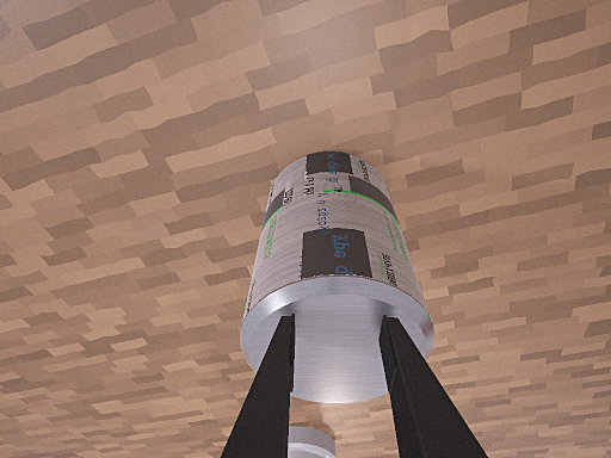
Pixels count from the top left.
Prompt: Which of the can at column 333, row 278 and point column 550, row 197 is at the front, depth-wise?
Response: the can at column 333, row 278

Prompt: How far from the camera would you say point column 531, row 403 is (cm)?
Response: about 35.1 centimetres

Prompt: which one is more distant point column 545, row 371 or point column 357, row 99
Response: point column 545, row 371

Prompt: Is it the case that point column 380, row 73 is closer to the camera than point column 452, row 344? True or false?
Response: true

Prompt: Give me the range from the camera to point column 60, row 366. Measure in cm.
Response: about 33.3 centimetres

